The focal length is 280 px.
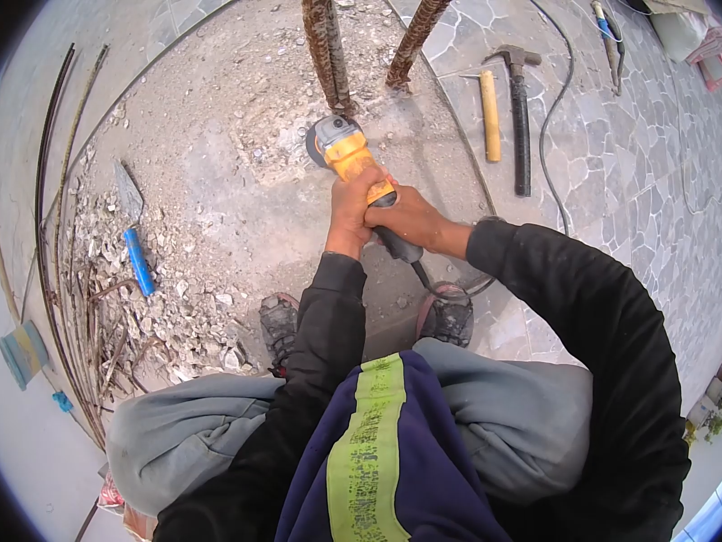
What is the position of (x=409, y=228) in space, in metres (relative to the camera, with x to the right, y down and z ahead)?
(0.063, -0.055, 0.358)

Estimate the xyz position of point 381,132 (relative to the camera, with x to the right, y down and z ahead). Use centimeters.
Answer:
(3.3, -24.7, 45.4)

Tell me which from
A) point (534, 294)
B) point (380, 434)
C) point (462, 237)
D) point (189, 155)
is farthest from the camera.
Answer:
point (189, 155)

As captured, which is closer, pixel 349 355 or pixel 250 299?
pixel 349 355

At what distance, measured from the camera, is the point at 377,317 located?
0.566 meters

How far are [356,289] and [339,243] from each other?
6.6 centimetres

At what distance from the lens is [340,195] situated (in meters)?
0.382

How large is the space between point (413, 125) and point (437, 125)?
0.043 m

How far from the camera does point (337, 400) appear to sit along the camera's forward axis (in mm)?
240

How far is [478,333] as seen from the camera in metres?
0.543

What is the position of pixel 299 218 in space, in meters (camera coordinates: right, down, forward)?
(-0.115, -0.096, 0.504)

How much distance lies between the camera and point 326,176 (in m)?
0.480

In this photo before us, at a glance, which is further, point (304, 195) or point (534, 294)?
point (304, 195)

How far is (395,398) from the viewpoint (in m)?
0.234

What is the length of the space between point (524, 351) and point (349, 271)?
0.492 m

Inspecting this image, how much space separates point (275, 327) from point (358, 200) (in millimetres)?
306

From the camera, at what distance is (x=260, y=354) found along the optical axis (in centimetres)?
59.9

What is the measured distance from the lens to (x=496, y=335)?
54.6cm

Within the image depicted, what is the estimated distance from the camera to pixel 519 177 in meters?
0.433

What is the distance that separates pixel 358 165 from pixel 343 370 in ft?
0.906

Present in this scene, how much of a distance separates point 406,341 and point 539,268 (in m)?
0.342

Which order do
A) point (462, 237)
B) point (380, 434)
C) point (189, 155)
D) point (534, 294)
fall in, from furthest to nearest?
1. point (189, 155)
2. point (462, 237)
3. point (534, 294)
4. point (380, 434)

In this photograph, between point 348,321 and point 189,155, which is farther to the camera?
point 189,155
